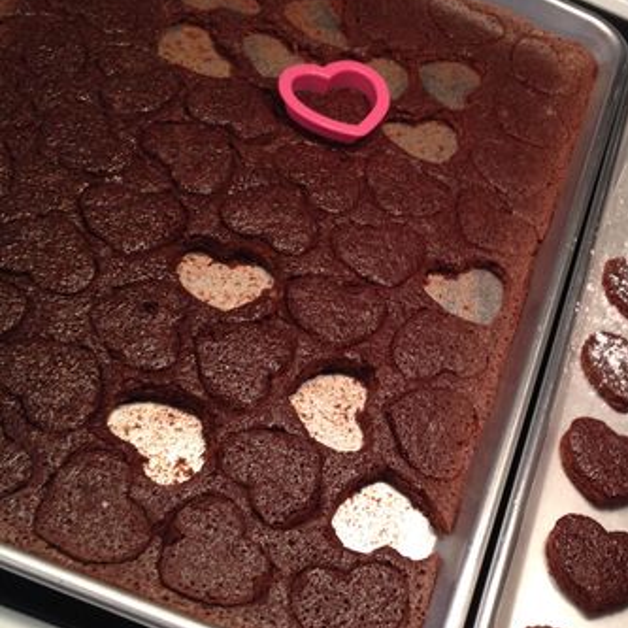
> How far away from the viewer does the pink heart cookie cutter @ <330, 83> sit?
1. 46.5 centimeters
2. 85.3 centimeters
2
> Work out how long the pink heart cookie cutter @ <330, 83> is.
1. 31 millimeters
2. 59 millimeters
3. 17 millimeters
2
